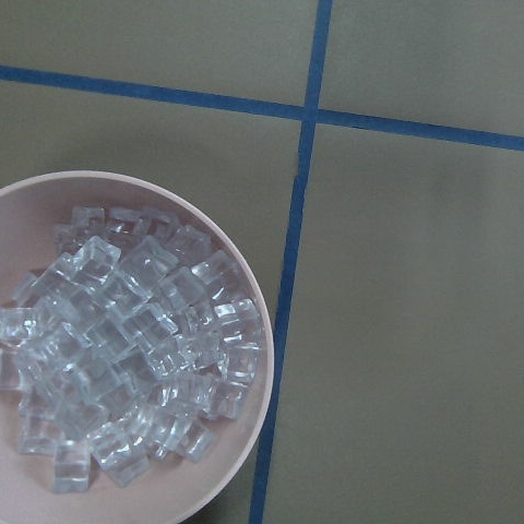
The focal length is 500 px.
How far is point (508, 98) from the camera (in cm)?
36.8
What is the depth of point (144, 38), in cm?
36.2
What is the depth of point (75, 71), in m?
0.361
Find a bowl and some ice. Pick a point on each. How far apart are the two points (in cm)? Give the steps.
Bowl: at (14, 218), depth ≈ 29.0 cm
Ice: at (73, 459), depth ≈ 31.1 cm
Gap in the image plane ≈ 14.8 cm
Depth gap = 31.1 - 29.0 = 2.1 cm
Straight-line distance = sqrt(gap in the image plane^2 + depth gap^2) = sqrt(14.8^2 + 2.1^2) = 14.9 cm
